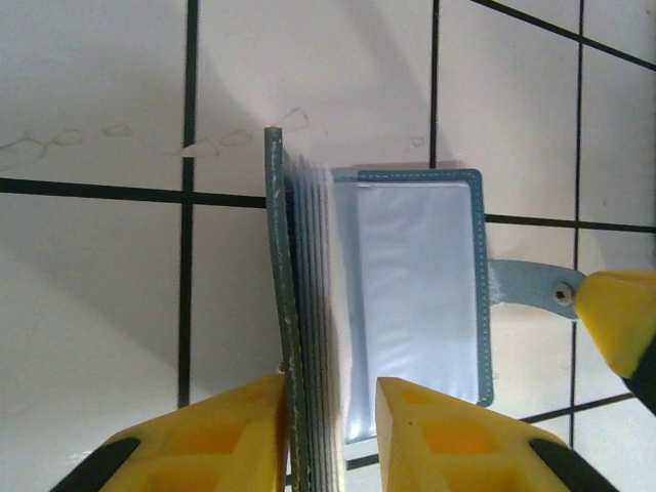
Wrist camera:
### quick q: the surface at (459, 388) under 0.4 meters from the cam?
Yes

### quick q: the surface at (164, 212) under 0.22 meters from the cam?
Yes

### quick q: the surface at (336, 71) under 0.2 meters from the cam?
Yes

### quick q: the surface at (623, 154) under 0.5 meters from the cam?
Yes

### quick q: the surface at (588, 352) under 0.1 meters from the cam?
No

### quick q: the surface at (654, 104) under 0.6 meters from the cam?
Yes

